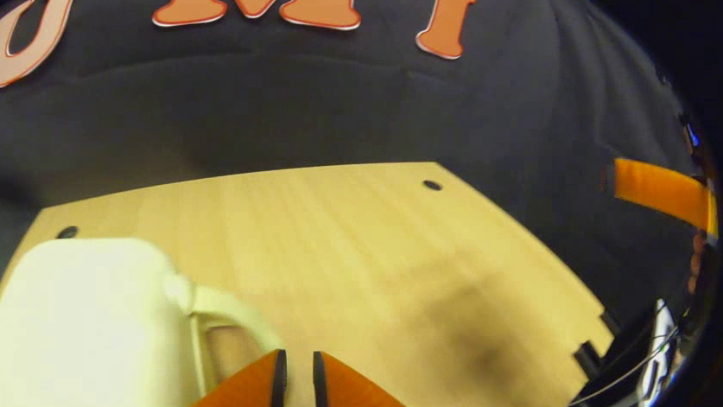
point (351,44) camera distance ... 475 millimetres
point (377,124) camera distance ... 646 millimetres
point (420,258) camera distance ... 421 millimetres
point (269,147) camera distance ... 567 millimetres
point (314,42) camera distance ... 439 millimetres
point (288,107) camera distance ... 522 millimetres
